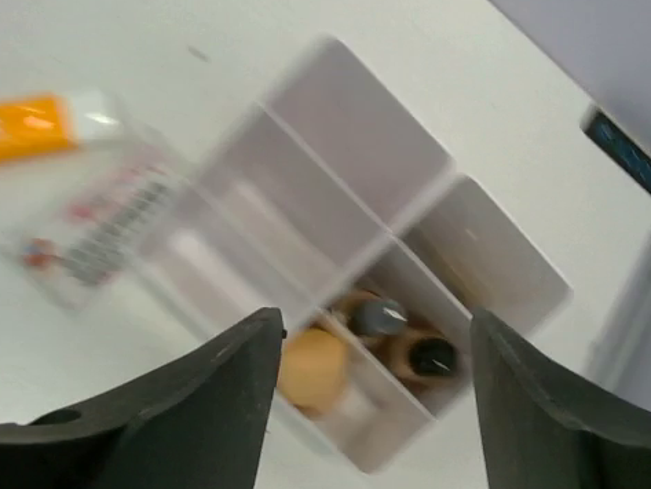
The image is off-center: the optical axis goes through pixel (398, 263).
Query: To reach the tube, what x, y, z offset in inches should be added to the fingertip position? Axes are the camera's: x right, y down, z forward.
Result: (-8.8, -3.7, 6.8)
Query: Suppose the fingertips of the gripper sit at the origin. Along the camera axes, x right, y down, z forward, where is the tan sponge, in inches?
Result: (-1.6, 1.6, 6.0)
